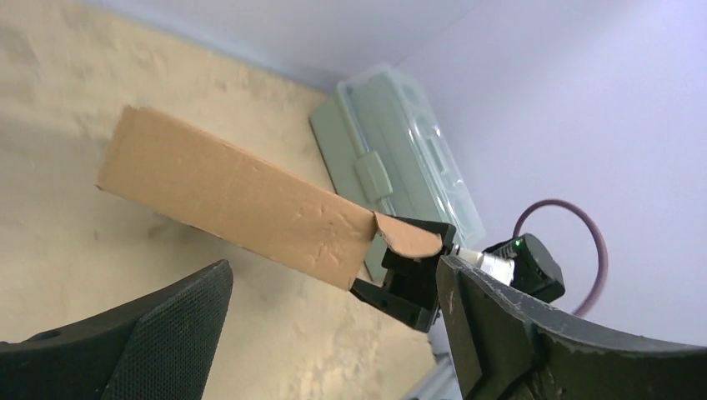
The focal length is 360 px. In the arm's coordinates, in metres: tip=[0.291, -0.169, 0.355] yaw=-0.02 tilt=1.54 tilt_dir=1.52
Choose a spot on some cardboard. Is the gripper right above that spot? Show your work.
Cardboard: pixel (175, 170)
Going straight down, the gripper lands at: (70, 387)
Offset right in the picture ~ -0.044 m (measured parallel to the ground, though from here the point appears right of the landing spot)
Offset up in the picture ~ 0.100 m
Picture right, in the arm's axes = (cos(yaw), sin(yaw)) = (cos(-0.02), sin(-0.02)) = (1.000, -0.020)
Picture up, in the arm's axes = (-sin(yaw), cos(yaw)) = (0.020, 1.000)
Move = offset right * picture right + offset up * picture up = -0.044 * (1.000, -0.020) + 0.100 * (0.020, 1.000) = (-0.042, 0.101) m
Goal = tip + move = (0.291, -0.169) + (-0.042, 0.101) = (0.249, -0.068) m
Length of the move = sqrt((-0.042)**2 + 0.101**2) = 0.109 m
Lined up (within 0.02 m)? 0.109 >= 0.02, so no
